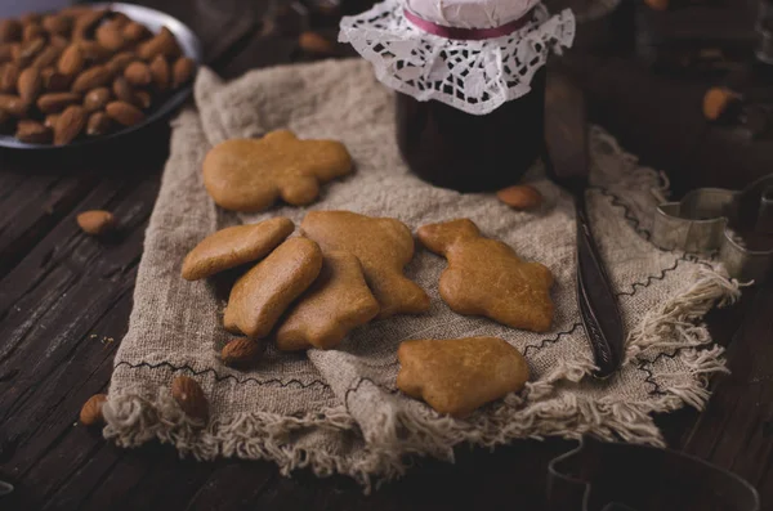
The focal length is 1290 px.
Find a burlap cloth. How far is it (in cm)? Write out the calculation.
Location: (367, 364)
Endpoints: (135, 292), (733, 297)
Apparent size = sqrt((733 - 135)^2 + (297 - 292)^2) = 598 px
Real size: about 27.2 cm
Distance = focal length * real size / apparent size = 1290 * 27.2 / 598 = 58.7 cm
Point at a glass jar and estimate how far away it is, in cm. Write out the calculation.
Location: (472, 140)
Endpoints: (400, 147), (543, 133)
Apparent size = sqrt((543 - 400)^2 + (147 - 133)^2) = 144 px
Real size: about 7.2 cm
Distance = focal length * real size / apparent size = 1290 * 7.2 / 144 = 64.5 cm
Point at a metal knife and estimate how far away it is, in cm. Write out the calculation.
Location: (576, 183)
Endpoints: (553, 70), (610, 373)
Apparent size = sqrt((610 - 553)^2 + (373 - 70)^2) = 308 px
Real size: about 15.8 cm
Distance = focal length * real size / apparent size = 1290 * 15.8 / 308 = 66.2 cm
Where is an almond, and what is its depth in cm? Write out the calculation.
Location: (190, 398)
Endpoints: (177, 377), (206, 420)
Apparent size = sqrt((206 - 177)^2 + (420 - 377)^2) = 52 px
Real size: about 2.2 cm
Distance = focal length * real size / apparent size = 1290 * 2.2 / 52 = 54.6 cm
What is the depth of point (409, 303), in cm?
59.2
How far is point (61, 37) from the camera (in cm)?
75.9
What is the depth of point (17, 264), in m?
0.650
